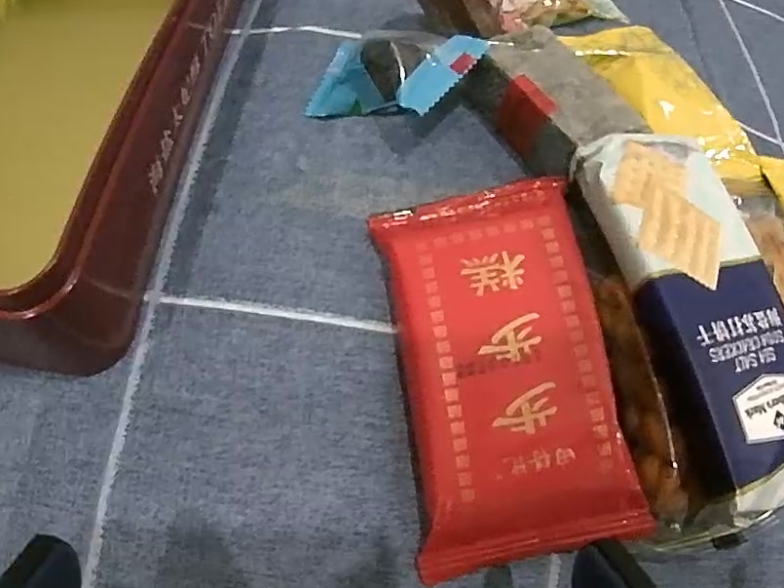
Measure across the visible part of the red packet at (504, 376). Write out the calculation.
Physical size ≈ 5.4 cm
Edges: (407, 399), (604, 353)
Size in the image = √((604 - 407)² + (399 - 353)²) = 202 px
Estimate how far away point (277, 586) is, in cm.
14.7
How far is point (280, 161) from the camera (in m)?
0.193
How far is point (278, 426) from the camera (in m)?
0.163
